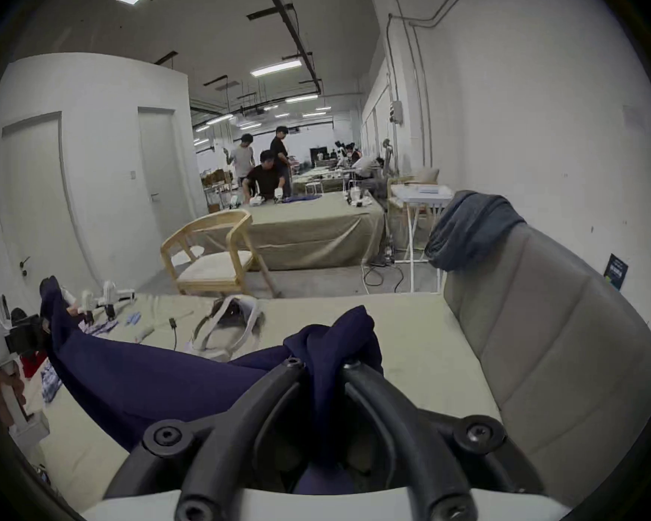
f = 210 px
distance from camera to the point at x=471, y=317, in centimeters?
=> Around 43.3 cm.
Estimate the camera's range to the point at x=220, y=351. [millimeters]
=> Around 545 mm.
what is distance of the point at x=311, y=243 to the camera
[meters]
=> The point at x=311, y=243 sits about 1.824 m away.
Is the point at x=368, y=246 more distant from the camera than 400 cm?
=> No
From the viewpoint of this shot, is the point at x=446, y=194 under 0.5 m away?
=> No
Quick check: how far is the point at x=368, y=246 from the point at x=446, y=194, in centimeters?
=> It's about 87.4 cm.
